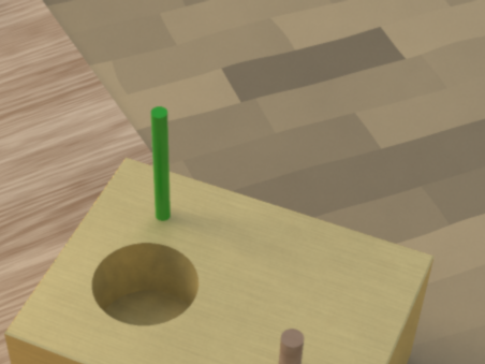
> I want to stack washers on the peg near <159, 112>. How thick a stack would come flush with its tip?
0.04 metres.
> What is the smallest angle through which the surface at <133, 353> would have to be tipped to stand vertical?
90°.
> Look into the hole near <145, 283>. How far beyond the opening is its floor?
0.02 metres.
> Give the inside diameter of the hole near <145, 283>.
0.03 metres.
